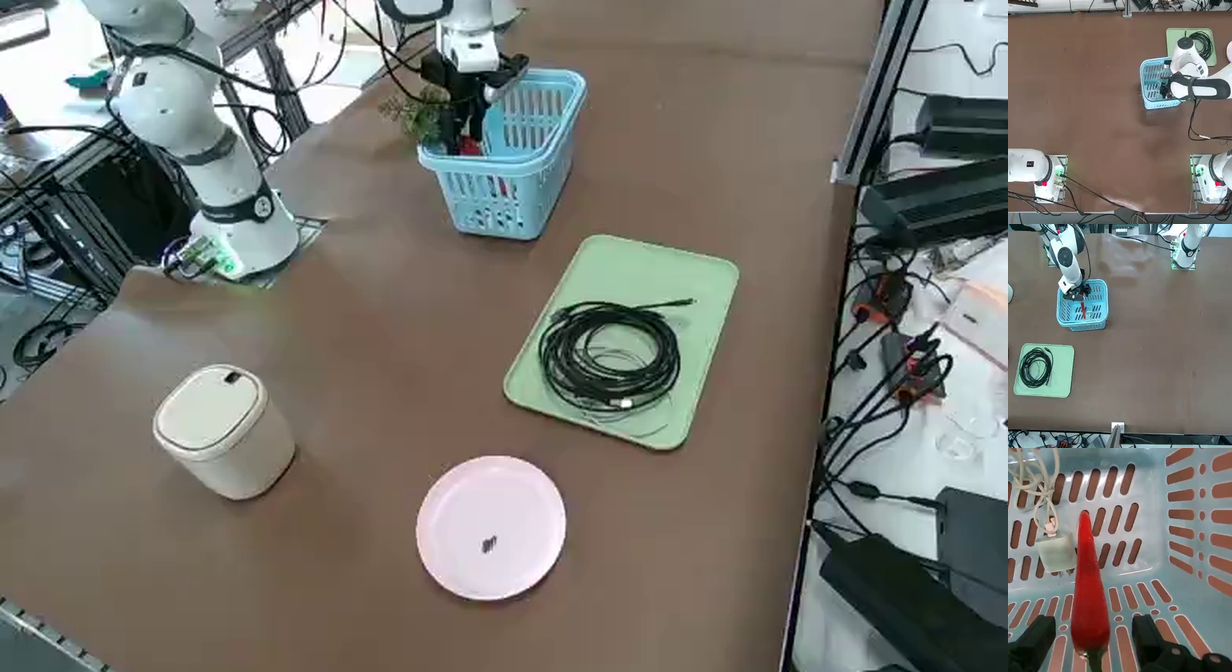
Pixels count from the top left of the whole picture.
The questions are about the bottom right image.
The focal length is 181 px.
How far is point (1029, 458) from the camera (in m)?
0.20
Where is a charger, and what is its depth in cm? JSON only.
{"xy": [1057, 552], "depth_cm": 22.1}
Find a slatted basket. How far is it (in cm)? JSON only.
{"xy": [1147, 581], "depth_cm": 24.7}
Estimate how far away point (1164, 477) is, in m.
0.21
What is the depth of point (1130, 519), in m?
0.24
